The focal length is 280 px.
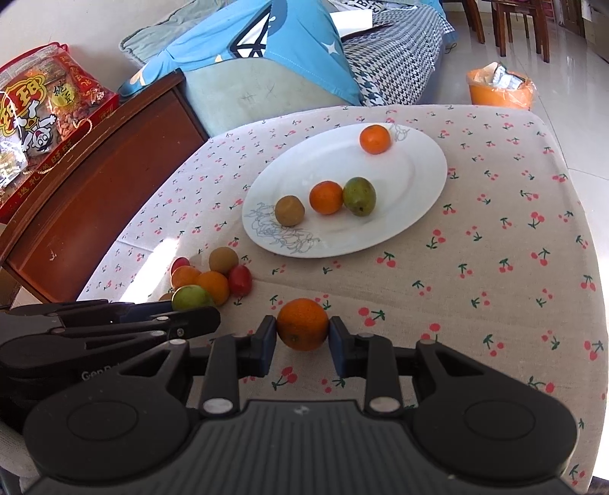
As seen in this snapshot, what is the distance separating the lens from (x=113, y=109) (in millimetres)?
501

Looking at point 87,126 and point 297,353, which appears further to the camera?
point 87,126

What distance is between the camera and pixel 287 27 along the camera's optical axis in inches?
11.83

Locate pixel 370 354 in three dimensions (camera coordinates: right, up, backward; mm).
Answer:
(22, -31, -84)

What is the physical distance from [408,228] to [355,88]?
0.942 ft

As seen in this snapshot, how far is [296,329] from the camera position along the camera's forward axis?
13.8cm

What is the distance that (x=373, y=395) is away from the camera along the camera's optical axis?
6.1cm

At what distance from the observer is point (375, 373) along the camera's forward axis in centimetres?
7.1

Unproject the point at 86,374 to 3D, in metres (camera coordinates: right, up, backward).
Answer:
(-0.085, -0.047, -0.081)

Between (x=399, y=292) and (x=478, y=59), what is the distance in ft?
6.507

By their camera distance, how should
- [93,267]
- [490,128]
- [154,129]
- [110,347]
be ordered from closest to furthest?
[110,347] < [490,128] < [93,267] < [154,129]

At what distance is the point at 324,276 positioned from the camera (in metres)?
0.209

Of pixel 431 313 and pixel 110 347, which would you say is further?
pixel 431 313

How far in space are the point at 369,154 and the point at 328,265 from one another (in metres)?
0.147

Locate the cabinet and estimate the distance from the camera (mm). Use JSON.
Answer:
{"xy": [95, 183], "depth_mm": 368}

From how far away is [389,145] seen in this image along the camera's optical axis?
0.892ft

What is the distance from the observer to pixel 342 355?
0.099 m

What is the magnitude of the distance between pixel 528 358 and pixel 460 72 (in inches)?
65.87
